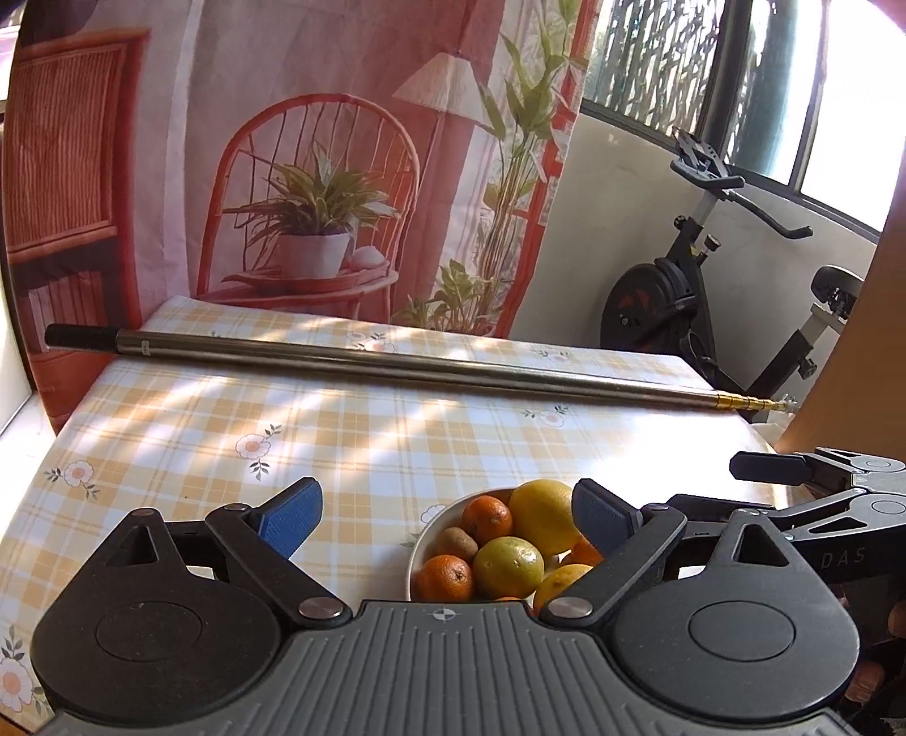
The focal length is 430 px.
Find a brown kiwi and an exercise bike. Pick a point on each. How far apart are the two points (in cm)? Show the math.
Brown kiwi: at (459, 544), depth ≈ 27.6 cm
Exercise bike: at (688, 274), depth ≈ 119.4 cm
Offset in the image plane ≈ 91.5 cm
Depth offset = 119.4 − 27.6 = 91.8 cm
Total distance = √(offset in the image plane² + depth offset²) = √(91.5² + 91.8²) = 129.6 cm
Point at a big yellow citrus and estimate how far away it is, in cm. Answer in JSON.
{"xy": [542, 517], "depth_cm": 29.1}
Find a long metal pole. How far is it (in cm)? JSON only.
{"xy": [397, 366], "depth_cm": 46.8}
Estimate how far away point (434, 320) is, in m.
1.051
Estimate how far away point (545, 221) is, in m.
1.123
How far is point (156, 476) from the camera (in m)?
0.284
